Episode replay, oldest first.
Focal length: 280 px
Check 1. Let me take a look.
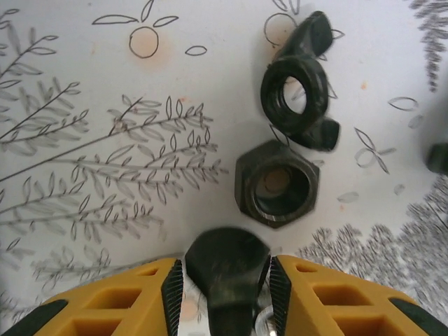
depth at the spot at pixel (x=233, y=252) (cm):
8.8
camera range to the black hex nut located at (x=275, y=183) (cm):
9.4
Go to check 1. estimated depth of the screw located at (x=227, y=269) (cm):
8.3
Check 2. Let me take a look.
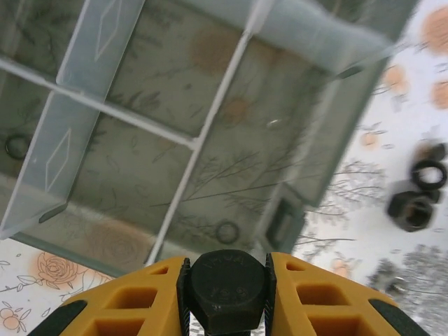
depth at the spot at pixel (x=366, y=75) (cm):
13.4
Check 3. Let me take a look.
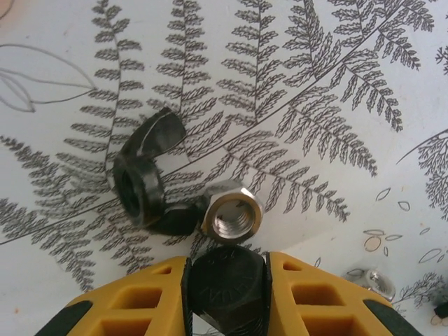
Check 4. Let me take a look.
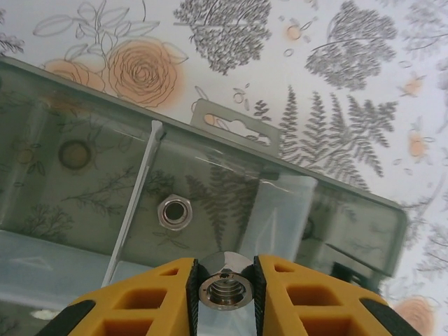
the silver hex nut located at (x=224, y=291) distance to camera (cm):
9.6
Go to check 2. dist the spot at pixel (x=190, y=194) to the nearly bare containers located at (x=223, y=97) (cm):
6.5
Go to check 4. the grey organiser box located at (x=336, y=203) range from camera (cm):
18.4
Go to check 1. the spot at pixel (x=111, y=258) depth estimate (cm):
9.6
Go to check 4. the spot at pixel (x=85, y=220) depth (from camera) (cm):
14.9
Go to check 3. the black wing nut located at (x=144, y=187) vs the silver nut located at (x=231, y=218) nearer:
black wing nut
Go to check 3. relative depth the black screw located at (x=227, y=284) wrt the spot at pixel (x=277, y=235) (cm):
-2.1
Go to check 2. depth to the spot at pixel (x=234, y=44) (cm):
16.8
